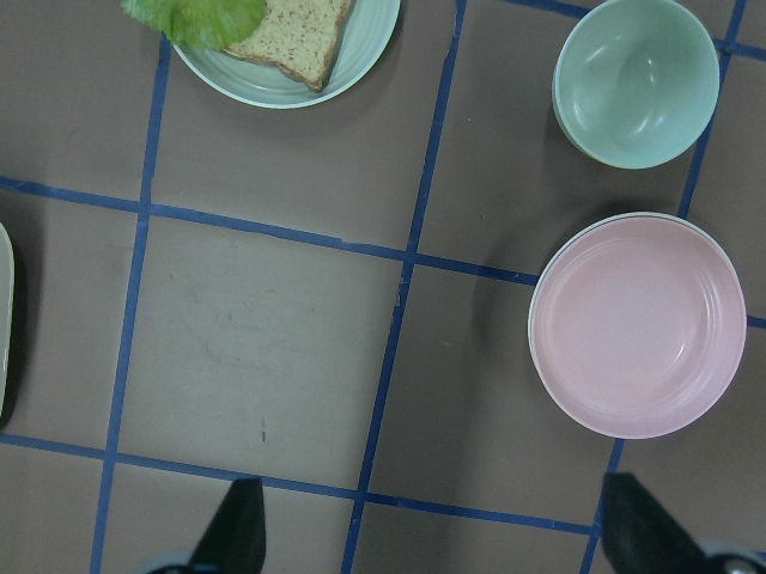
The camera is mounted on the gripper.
Ignore everything else; how wide is the pale pink plate?
From the image, the width of the pale pink plate is estimated at 19.9 centimetres.
depth of the pale pink plate
The scene depth at the pale pink plate is 52.7 centimetres.
